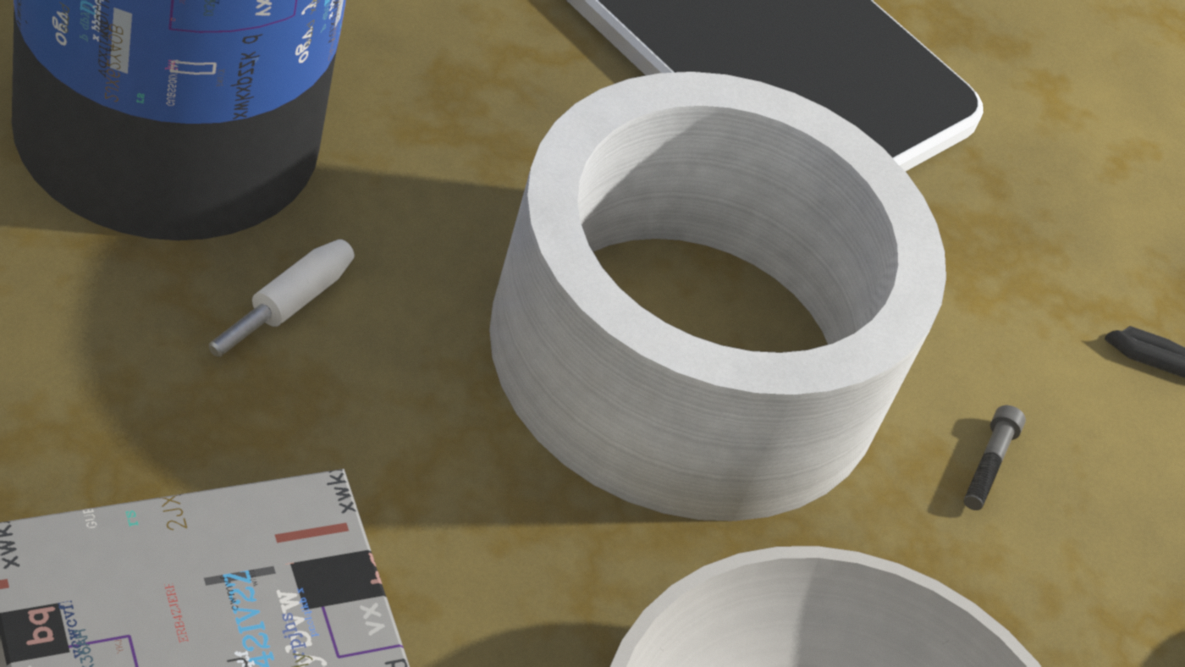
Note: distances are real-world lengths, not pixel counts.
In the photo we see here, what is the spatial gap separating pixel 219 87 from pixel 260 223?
0.05 meters

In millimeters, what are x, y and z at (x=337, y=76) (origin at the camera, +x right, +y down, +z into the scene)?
(-67, -67, 567)

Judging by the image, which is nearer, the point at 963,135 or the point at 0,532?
the point at 0,532

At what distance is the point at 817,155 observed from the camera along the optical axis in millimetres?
523

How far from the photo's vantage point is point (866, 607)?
0.47m

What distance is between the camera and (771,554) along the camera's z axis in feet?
1.53

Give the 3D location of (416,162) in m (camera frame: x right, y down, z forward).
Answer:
(-0.045, -0.044, 0.553)

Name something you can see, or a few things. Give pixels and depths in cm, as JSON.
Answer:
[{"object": "bolt", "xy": [994, 454], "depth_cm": 52.4}]

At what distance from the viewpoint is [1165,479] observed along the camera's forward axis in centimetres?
54.0

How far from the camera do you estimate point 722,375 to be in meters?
0.47

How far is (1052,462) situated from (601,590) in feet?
0.41

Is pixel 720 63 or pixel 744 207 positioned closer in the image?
pixel 744 207

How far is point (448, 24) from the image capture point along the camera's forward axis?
0.59m

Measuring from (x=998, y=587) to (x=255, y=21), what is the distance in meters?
0.21

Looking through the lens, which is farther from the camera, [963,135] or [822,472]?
[963,135]

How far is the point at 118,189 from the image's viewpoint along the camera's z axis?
1.662ft

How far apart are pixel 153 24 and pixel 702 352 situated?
0.453 feet

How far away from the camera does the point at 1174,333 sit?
1.882 ft
